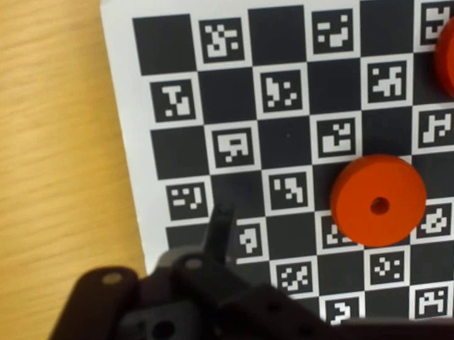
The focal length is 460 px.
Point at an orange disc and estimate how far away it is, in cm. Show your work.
Position in the image: (379, 195)
Endpoints: (344, 233), (411, 166)
Apparent span = sqrt((411 - 344)^2 + (233 - 166)^2) = 95 px
Actual span: about 3.6 cm
Depth = focal length * actual span / apparent span = 460 * 3.6 / 95 = 17.4 cm
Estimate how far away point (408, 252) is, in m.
0.19
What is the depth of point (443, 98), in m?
0.18
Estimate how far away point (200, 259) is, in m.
0.12
